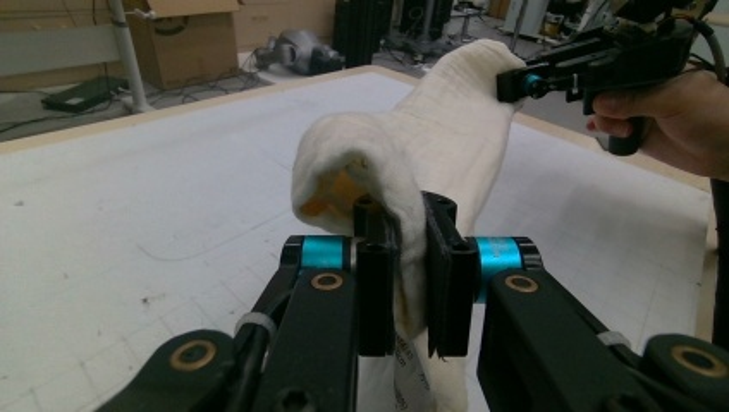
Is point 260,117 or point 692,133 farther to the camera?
point 260,117

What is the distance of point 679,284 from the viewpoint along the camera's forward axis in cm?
28.3

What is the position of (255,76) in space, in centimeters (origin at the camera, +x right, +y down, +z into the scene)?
(-73.7, -87.6, 250.7)

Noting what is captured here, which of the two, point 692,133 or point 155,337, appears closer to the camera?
point 155,337

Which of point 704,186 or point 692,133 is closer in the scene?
point 692,133

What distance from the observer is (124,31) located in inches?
63.72

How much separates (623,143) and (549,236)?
109 millimetres

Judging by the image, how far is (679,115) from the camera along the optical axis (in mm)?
282

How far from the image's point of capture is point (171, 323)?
0.697ft

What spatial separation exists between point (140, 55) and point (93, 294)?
7.998 ft

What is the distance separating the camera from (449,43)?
3.55 metres

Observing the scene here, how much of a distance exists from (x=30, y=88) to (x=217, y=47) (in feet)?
3.33

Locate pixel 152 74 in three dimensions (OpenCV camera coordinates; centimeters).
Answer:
(-125.2, -77.6, 218.2)

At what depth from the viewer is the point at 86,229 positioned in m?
0.27

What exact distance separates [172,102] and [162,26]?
0.41m

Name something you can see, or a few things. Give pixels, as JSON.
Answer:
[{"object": "cloth", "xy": [413, 172]}]

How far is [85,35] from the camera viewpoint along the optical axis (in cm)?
155.7

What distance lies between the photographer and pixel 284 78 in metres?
2.50
